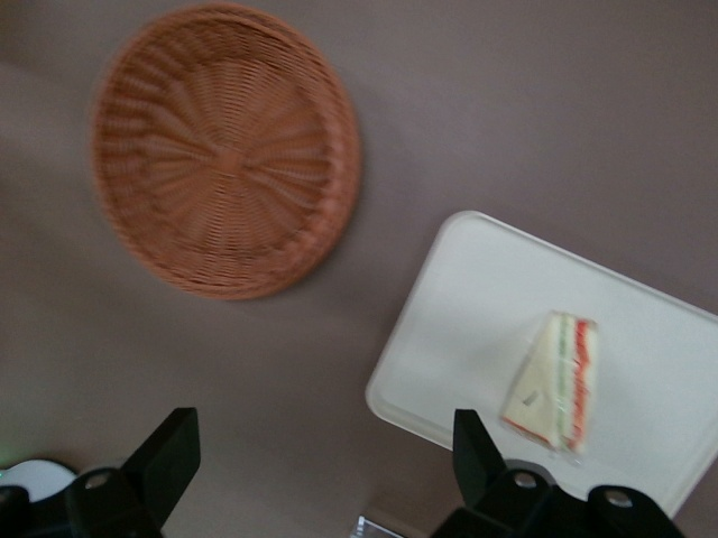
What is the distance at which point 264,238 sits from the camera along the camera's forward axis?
1.613 ft

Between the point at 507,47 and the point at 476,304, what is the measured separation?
26.8cm

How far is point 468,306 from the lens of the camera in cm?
48.8

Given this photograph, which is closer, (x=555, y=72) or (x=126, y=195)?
(x=555, y=72)

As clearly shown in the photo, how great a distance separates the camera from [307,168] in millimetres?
472

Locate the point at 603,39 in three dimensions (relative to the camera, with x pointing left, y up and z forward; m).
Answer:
(-0.237, 0.232, 0.425)

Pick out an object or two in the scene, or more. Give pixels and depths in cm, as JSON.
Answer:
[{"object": "tray", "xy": [470, 304], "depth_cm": 48.7}, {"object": "basket", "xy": [226, 152], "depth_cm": 48.3}, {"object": "sandwich", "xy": [552, 380], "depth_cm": 49.0}]

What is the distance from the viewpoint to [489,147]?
456mm

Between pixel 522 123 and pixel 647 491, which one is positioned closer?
pixel 522 123

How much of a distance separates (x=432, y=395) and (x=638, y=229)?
0.939 feet

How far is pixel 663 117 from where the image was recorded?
16.93 inches

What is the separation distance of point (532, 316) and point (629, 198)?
157 millimetres

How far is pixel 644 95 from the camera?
0.429 m

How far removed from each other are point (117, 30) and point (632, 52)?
546 mm

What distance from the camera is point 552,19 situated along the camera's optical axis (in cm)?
42.8

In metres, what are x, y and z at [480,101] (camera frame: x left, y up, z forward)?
(-0.123, 0.180, 0.450)

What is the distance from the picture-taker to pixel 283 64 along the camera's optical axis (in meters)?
0.444

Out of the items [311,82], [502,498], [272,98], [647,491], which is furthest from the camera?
[647,491]
